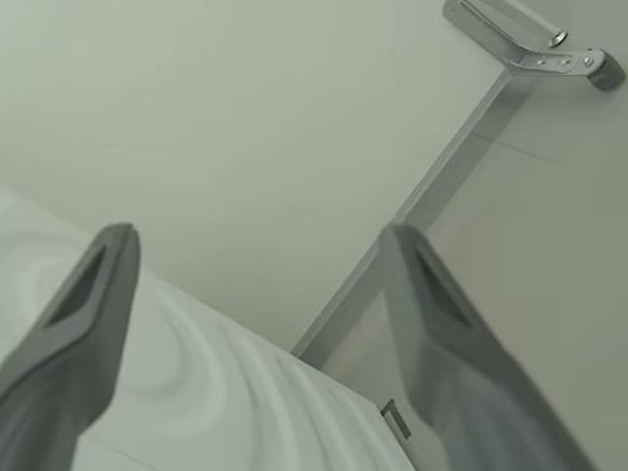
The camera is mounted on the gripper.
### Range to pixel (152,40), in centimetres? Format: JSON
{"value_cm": 87.7}

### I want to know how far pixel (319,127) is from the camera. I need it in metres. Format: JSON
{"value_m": 0.984}

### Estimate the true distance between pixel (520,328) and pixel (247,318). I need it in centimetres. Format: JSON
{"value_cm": 43.9}

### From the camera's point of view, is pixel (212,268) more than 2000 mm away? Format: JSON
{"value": false}

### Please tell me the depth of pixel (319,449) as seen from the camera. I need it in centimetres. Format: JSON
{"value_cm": 67.5}

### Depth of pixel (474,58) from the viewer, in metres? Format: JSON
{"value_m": 1.023}

